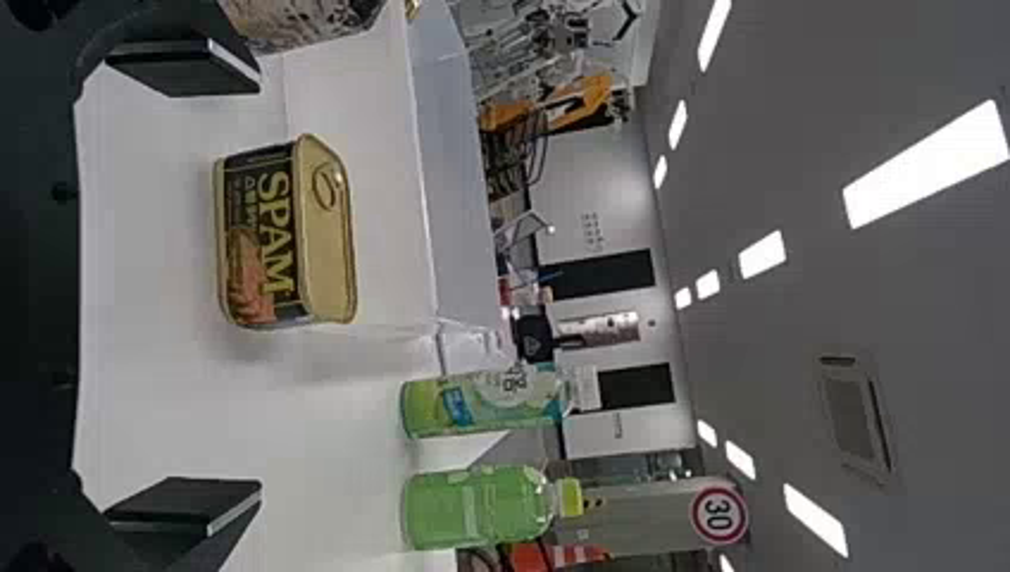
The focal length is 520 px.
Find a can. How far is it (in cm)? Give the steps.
Pixel: (282, 191)
Opposite edges: (278, 145), (290, 326)
Span in pixels = √((290 - 278)² + (326 - 145)²) = 181 px
Physical span ≈ 9.3 cm
Depth = focal length · physical span / span in pixels = 520 · 9.3 / 181 = 26.7 cm
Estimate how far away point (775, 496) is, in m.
5.16
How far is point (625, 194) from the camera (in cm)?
729.6
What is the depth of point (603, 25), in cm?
396.9
